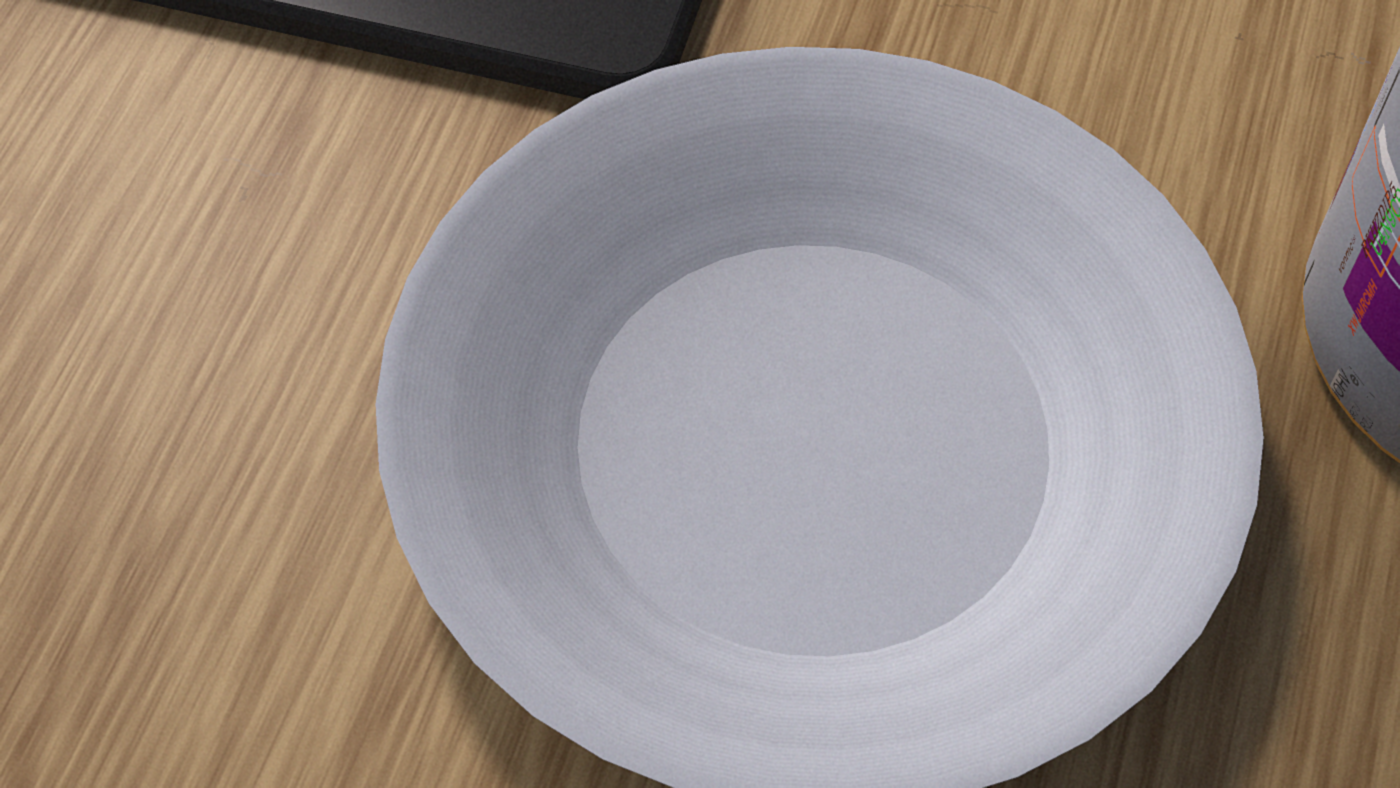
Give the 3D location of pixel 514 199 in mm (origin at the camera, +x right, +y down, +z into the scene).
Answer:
(-32, -33, 347)

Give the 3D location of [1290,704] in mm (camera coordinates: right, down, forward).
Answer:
(92, 48, 319)

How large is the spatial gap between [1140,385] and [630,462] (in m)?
0.09

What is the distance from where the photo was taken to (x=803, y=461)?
33.7cm

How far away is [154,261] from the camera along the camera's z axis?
0.36 meters

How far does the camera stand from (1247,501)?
0.31 meters

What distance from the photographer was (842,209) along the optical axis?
0.36 metres

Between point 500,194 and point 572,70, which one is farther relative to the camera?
point 572,70

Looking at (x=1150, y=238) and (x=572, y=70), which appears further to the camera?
(x=572, y=70)

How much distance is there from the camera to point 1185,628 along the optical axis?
0.30 meters

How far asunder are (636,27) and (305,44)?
0.210 ft

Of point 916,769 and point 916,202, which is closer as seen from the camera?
point 916,769

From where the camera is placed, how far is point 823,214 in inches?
14.13

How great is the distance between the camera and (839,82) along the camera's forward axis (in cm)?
35.9

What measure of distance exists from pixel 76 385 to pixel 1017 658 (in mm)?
165

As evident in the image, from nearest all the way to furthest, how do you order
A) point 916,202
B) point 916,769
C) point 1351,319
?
point 916,769 → point 1351,319 → point 916,202

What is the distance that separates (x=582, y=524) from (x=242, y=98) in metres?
0.11

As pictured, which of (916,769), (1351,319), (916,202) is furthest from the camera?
(916,202)

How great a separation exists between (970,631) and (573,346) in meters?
0.08

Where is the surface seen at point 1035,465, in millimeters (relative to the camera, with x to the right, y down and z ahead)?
(55, 12, 336)

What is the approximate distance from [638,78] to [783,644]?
4.10 inches

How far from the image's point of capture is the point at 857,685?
312 mm

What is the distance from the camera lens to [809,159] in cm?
35.9
